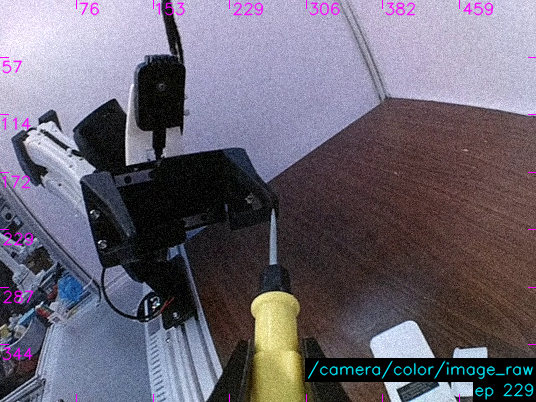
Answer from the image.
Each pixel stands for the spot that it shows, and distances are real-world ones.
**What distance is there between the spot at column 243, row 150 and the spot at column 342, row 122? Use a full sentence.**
In the real scene, the spot at column 243, row 150 and the spot at column 342, row 122 are separated by 65.8 centimetres, point to point.

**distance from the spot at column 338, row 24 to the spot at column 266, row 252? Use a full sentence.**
The spot at column 338, row 24 and the spot at column 266, row 252 are 67.8 centimetres apart.

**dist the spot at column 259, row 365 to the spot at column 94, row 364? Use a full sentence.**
The real-world distance between the spot at column 259, row 365 and the spot at column 94, row 364 is approximately 58.5 centimetres.

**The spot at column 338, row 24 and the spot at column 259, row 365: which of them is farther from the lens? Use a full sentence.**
Depth comparison of the spot at column 338, row 24 and the spot at column 259, row 365: the farther is the spot at column 338, row 24.

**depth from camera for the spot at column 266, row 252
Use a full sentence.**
The spot at column 266, row 252 sits 48.7 centimetres from the camera.

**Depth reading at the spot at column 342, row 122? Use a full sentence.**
In camera coordinates, the spot at column 342, row 122 has a depth of 81.0 centimetres.

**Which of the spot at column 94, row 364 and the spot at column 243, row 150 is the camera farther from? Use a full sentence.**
Of the spot at column 94, row 364 and the spot at column 243, row 150, the more distant from the viewpoint is the spot at column 94, row 364.

